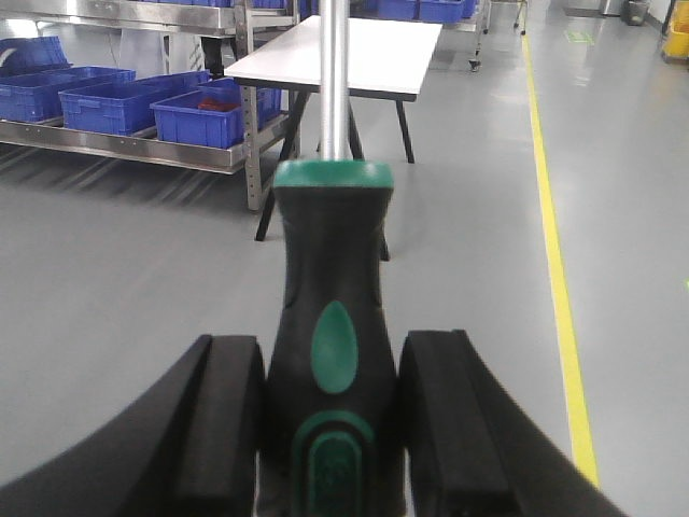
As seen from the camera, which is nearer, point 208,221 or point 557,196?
point 208,221

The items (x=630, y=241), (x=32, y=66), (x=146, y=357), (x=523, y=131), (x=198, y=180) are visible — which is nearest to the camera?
(x=146, y=357)

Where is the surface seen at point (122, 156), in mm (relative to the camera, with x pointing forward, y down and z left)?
(2266, -334, 890)

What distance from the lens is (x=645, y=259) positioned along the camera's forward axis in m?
2.200

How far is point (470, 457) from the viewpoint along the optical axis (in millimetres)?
75

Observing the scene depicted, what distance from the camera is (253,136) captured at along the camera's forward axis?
222.5 cm

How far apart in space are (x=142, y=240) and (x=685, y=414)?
197.5cm

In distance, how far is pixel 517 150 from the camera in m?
3.174

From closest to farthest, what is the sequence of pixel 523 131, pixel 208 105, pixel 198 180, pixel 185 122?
pixel 185 122 < pixel 208 105 < pixel 198 180 < pixel 523 131

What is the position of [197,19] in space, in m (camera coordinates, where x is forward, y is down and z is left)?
(1.891, -0.762, 0.475)

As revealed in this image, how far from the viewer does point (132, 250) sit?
2151mm

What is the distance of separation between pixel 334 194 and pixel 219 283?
6.296ft

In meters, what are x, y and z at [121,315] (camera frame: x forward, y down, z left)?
(1.810, 0.269, 0.714)

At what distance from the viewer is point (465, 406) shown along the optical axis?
0.086 m

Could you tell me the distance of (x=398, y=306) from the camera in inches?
74.01

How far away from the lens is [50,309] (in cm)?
182.5

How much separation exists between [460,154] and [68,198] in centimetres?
207.6

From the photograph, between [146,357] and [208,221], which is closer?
[146,357]

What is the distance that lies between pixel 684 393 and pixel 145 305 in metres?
1.721

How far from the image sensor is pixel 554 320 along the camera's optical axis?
72.73 inches

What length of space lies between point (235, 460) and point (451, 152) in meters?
3.153

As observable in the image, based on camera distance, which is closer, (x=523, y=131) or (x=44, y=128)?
(x=44, y=128)

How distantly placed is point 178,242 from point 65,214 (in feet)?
1.943
